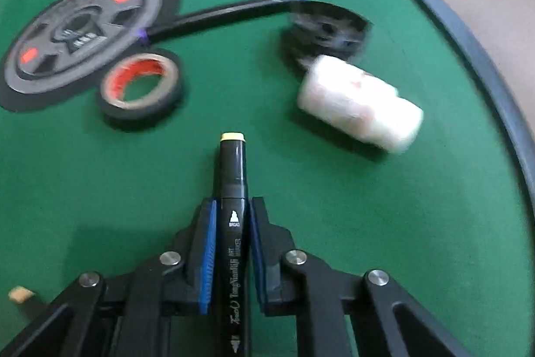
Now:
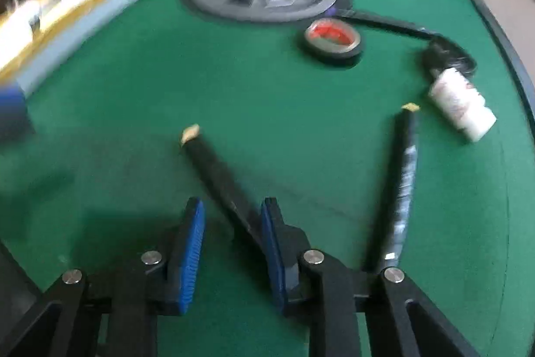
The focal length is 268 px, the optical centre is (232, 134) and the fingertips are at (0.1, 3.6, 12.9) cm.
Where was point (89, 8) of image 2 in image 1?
out of view
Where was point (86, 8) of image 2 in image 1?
out of view
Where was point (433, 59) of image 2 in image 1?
[296, 45]
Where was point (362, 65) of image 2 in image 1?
[193, 97]
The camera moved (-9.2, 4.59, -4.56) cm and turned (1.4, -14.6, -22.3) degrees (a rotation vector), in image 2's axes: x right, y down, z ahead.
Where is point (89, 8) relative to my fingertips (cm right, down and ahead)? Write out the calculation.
Match in image 1: out of view, so can't triangulate
Depth ≈ 24.4 cm
Right of the camera ≈ -16.0 cm
Down from the camera ≈ -14.0 cm
Offset = (right, down, depth) − fingertips = (-16.0, -14.0, 24.4) − (0.1, 3.6, 12.9) = (-16.1, -17.6, 11.5) cm
Between the fingers? no
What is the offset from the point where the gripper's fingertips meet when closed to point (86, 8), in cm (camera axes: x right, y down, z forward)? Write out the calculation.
Match in image 1: out of view, so can't triangulate
Depth ≈ 23.9 cm
Right of the camera ≈ -16.1 cm
Down from the camera ≈ -13.9 cm
Offset = (right, down, depth) − fingertips = (-16.1, -13.9, 23.9) − (0.1, 3.6, 12.9) = (-16.2, -17.5, 11.0) cm
Between the fingers? no
